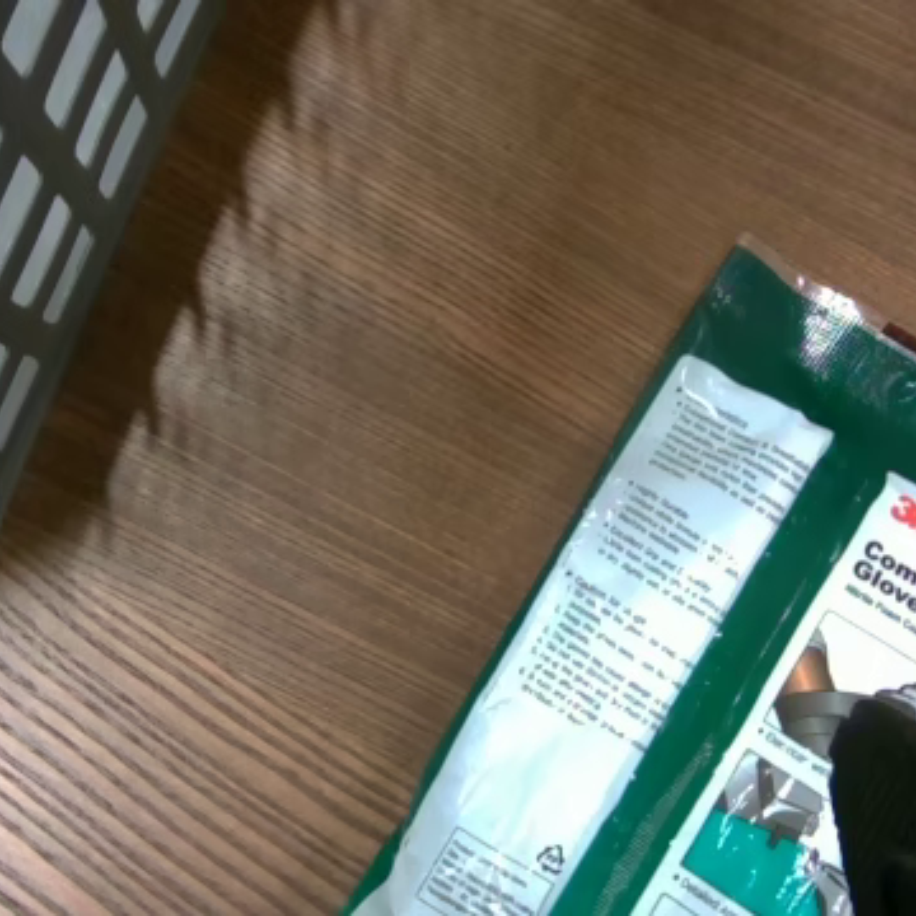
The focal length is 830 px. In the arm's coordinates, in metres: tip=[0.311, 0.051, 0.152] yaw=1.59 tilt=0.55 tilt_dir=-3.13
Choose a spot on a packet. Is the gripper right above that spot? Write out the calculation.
Packet: pixel (807, 561)
Where the gripper would land: (405, 614)
Offset right in the image ≈ 0.119 m
Offset up in the image ≈ 0.018 m
Image right, in the arm's axes = (cos(yaw), sin(yaw)) = (cos(1.59), sin(1.59)) = (-0.019, 1.000)
Image up, in the arm's axes = (-sin(yaw), cos(yaw)) = (-1.000, -0.019)
Move = offset right × image right + offset up × image up = 0.119 × (-0.019, 1.000) + 0.018 × (-1.000, -0.019) = (-0.020, 0.119) m
New position = tip + move = (0.311, 0.051) + (-0.020, 0.119) = (0.291, 0.170) m
Distance to move = √((-0.020)² + 0.119²) = 0.121 m
Lined up (within 0.02 m)? 0.121 ≥ 0.02, so no
